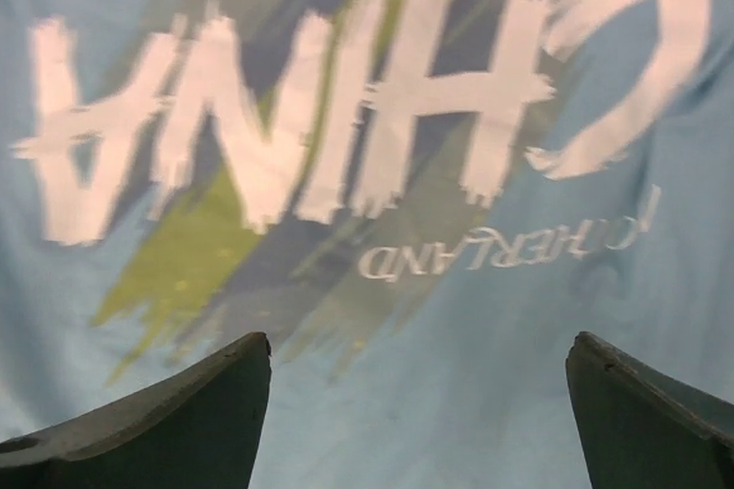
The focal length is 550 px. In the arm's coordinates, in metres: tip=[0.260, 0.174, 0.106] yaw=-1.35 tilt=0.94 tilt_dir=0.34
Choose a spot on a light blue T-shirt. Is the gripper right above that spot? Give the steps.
Light blue T-shirt: pixel (420, 173)
Going straight down, the gripper lands at: (453, 328)
Gap right in the picture: about -0.015 m
Gap up in the picture: about 0.070 m
Picture right, in the arm's axes = (cos(yaw), sin(yaw)) = (cos(-1.35), sin(-1.35)) = (0.219, -0.976)
Picture up, in the arm's axes = (-sin(yaw), cos(yaw)) = (0.976, 0.219)
Move = gap right * picture right + gap up * picture up = -0.015 * (0.219, -0.976) + 0.070 * (0.976, 0.219) = (0.065, 0.030) m
New position = tip + move = (0.260, 0.174) + (0.065, 0.030) = (0.325, 0.204) m
Length of the move = sqrt(0.065^2 + 0.030^2) = 0.072 m
Lined up (within 0.02 m)? 0.072 >= 0.02, so no
